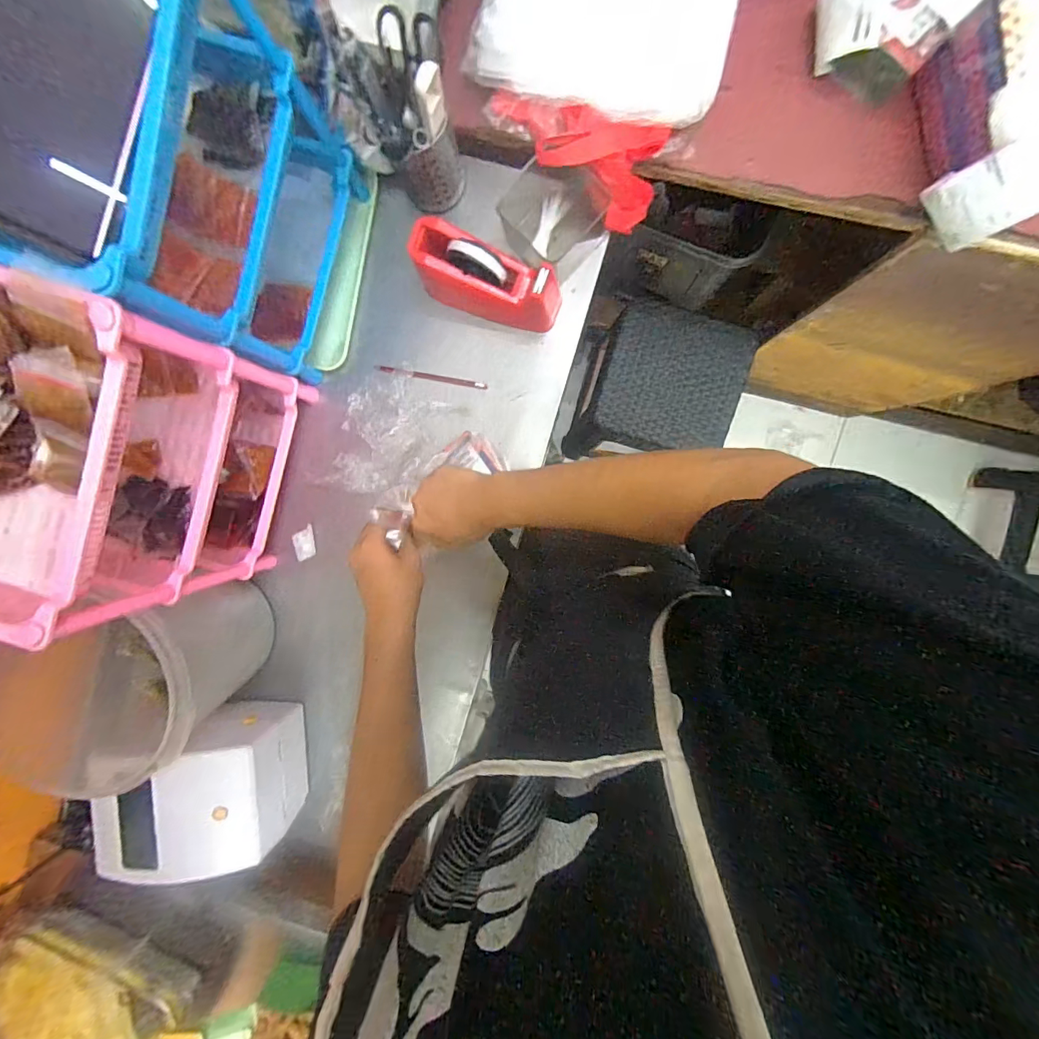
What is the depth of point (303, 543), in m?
0.692
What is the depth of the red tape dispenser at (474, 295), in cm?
60.7
